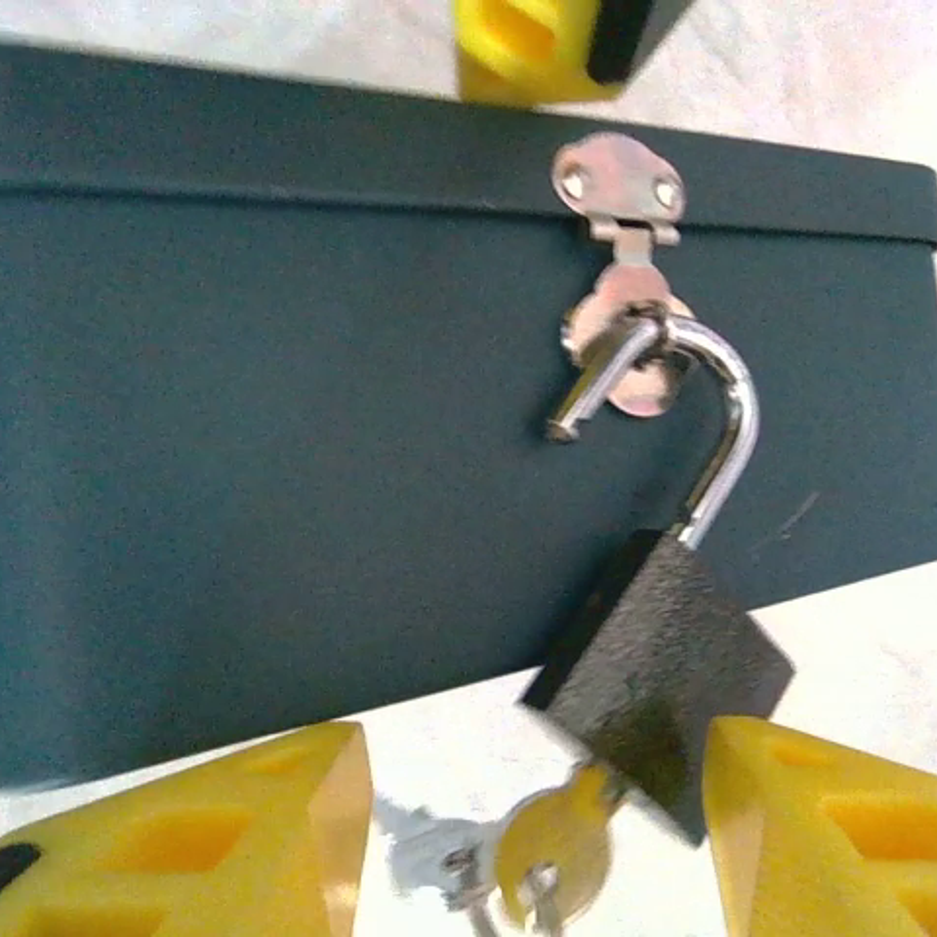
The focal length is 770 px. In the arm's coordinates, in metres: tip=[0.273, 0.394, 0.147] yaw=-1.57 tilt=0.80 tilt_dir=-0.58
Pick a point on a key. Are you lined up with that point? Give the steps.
Key: pixel (549, 854)
Spot straight below the gripper: (536, 760)
Error right in the picture ~ 0.002 m
Error up in the picture ~ -0.012 m
Picture right, in the arm's axes = (cos(yaw), sin(yaw)) = (cos(-1.57), sin(-1.57)) = (0.001, -1.000)
Picture up, in the arm's axes = (-sin(yaw), cos(yaw)) = (1.000, 0.001)
Move = error right * picture right + error up * picture up = 0.002 * (0.001, -1.000) + (-0.012) * (1.000, 0.001) = (-0.012, -0.002) m
Target = tip + move = (0.273, 0.394) + (-0.012, -0.002) = (0.261, 0.392) m
Distance to move = sqrt((-0.012)**2 + (-0.002)**2) = 0.012 m
Lined up (within 0.02 m)? 0.012 < 0.02, so yes
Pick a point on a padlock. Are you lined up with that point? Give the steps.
Padlock: pixel (660, 674)
Spot straight below the gripper: (536, 760)
Error right in the picture ~ 0.016 m
Error up in the picture ~ 0.009 m
Picture right, in the arm's axes = (cos(yaw), sin(yaw)) = (cos(-1.57), sin(-1.57)) = (0.001, -1.000)
Picture up, in the arm's axes = (-sin(yaw), cos(yaw)) = (1.000, 0.001)
Move = error right * picture right + error up * picture up = 0.016 * (0.001, -1.000) + 0.009 * (1.000, 0.001) = (0.009, -0.016) m
Target = tip + move = (0.273, 0.394) + (0.009, -0.016) = (0.282, 0.378) m
Distance to move = sqrt(0.009**2 + (-0.016)**2) = 0.018 m
Lined up (within 0.02 m)? 0.018 < 0.02, so yes
